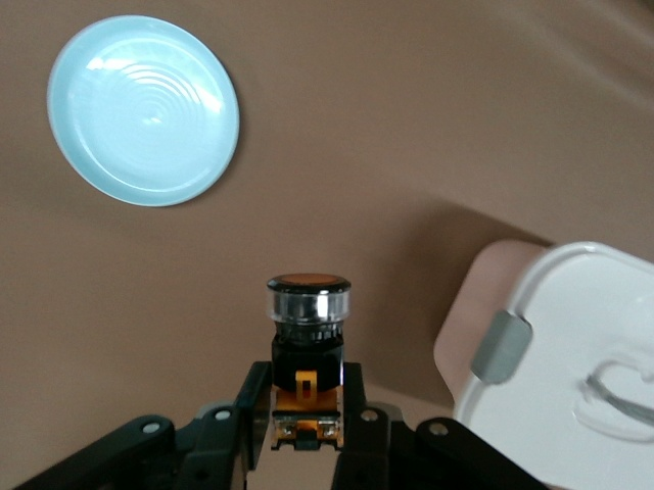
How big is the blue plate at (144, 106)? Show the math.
Physical size ≈ 18.5 cm
Edge pixels: (79, 173), (206, 47)
Size in pixels = √((206 - 79)² + (173 - 47)²) = 179 px
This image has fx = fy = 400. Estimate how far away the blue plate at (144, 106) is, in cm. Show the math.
Depth = focal length · physical size / size in pixels = 400 · 18.5 / 179 = 41.3 cm
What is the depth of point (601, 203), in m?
0.498
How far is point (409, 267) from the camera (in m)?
0.490
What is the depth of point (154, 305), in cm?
46.8
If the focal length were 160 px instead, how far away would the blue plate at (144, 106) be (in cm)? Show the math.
Depth = focal length · physical size / size in pixels = 160 · 18.5 / 179 = 16.5 cm
